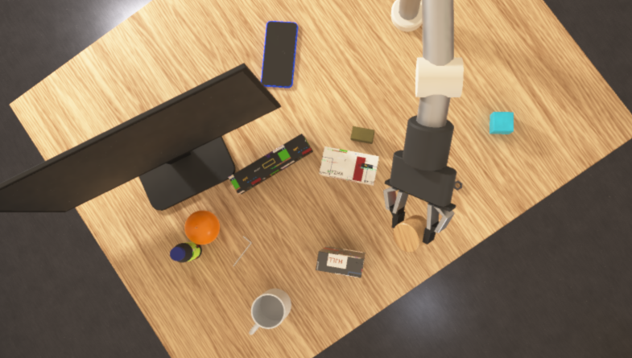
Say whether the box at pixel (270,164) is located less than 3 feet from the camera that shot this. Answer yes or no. no
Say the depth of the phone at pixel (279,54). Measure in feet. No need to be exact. 4
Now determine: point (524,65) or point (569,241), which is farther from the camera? point (569,241)
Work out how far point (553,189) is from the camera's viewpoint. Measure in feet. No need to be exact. 4
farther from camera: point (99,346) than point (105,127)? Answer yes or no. yes
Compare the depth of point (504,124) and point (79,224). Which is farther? point (79,224)
